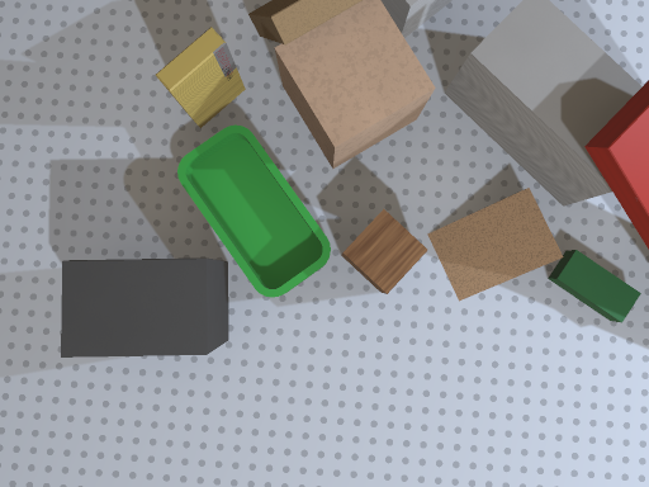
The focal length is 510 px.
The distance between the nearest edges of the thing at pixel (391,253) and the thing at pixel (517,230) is 1.1 cm.
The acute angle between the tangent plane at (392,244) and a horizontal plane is 0°.
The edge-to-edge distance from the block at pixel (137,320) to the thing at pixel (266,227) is 0.6 cm.
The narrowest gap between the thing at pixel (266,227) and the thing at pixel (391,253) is 0.7 cm.
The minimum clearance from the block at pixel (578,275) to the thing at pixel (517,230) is 0.5 cm.
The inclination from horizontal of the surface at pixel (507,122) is 90°.
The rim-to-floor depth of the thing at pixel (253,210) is 1.3 cm.
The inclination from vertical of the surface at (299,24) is 57°.
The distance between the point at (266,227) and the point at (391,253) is 7.9 cm.
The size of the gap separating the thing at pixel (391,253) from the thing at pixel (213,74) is 11.4 cm.
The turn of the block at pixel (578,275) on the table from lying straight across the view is 35°.
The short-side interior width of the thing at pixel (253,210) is 4.2 cm.
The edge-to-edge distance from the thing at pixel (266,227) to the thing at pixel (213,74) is 1.4 cm.
